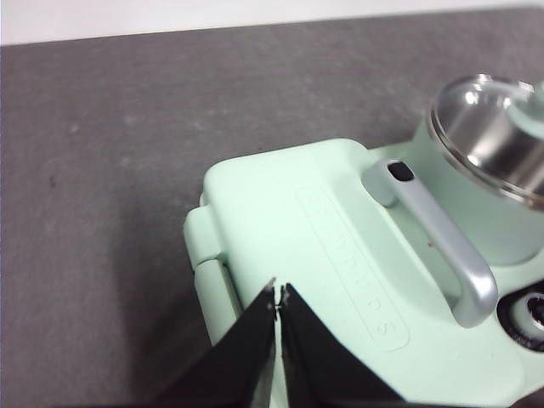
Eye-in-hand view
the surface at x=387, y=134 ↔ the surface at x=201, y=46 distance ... 0.32 m
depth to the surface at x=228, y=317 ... 0.27 m
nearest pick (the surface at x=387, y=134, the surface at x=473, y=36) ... the surface at x=387, y=134
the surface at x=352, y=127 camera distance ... 0.53 m
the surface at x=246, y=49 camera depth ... 0.61 m
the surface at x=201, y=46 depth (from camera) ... 0.60 m
